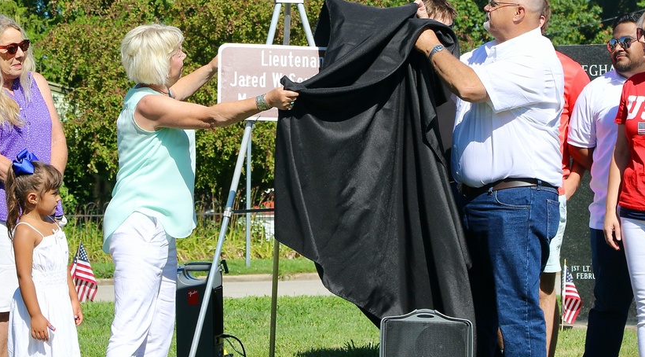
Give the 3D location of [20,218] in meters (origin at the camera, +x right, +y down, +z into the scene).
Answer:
(-1.48, 0.19, 8.20)

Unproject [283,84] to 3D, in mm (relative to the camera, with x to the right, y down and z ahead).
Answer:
(-187, -446, 7921)

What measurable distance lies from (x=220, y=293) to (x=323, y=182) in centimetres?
279

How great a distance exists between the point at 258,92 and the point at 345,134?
131 cm

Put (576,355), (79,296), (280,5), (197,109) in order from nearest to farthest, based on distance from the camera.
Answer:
(197,109)
(280,5)
(576,355)
(79,296)

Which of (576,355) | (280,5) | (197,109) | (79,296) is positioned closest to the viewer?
(197,109)

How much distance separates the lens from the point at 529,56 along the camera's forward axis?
7.66 metres

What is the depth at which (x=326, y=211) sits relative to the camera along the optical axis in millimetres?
7864

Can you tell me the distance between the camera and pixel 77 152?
119ft

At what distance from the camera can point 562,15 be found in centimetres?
7393

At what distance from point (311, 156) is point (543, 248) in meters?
1.22

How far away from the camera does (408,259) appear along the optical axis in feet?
26.1

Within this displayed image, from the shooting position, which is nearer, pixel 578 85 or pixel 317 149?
pixel 317 149

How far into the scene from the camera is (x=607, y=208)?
8941 millimetres

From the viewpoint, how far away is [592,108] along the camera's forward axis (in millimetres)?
10010

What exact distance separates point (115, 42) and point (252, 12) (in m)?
3.21

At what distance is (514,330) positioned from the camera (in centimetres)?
784

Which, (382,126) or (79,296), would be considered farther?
(79,296)

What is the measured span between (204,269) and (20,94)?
2.21 metres

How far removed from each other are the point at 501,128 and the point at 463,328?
1008mm

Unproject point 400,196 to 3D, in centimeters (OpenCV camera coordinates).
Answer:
(37, 9, 794)

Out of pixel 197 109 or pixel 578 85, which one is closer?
pixel 197 109

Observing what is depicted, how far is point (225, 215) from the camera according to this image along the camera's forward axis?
8.84 meters
